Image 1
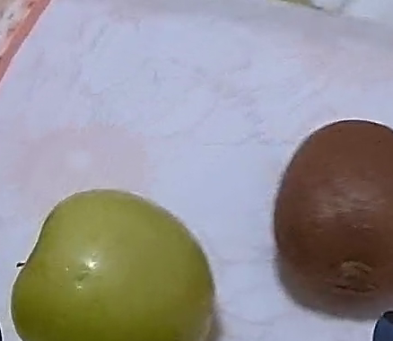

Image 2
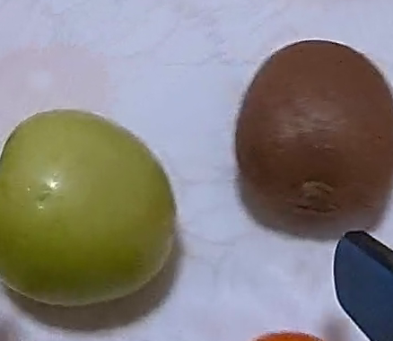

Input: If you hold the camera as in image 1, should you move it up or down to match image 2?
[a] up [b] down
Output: b
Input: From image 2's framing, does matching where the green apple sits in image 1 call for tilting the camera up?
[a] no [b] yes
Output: b
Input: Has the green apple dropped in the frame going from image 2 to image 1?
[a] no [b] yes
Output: b
